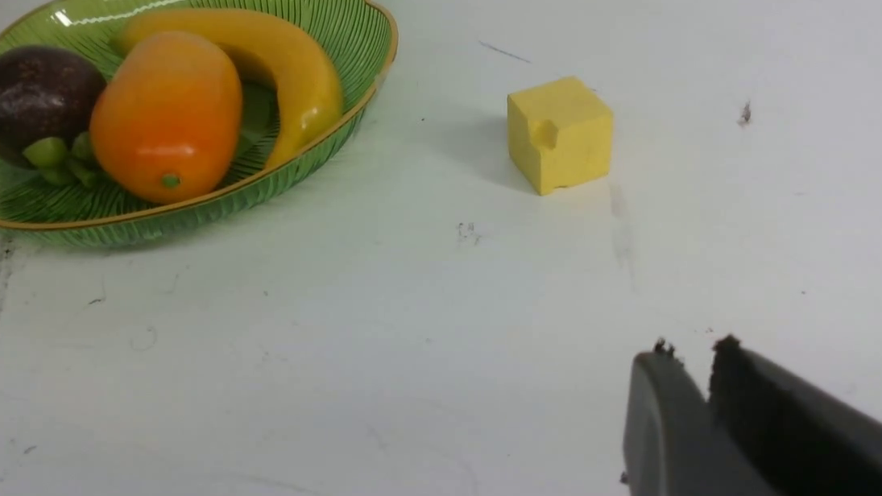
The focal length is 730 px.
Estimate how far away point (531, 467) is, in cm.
23.2
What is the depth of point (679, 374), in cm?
10.1
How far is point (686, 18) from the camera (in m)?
0.415
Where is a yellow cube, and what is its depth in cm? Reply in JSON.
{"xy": [560, 134], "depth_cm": 30.7}
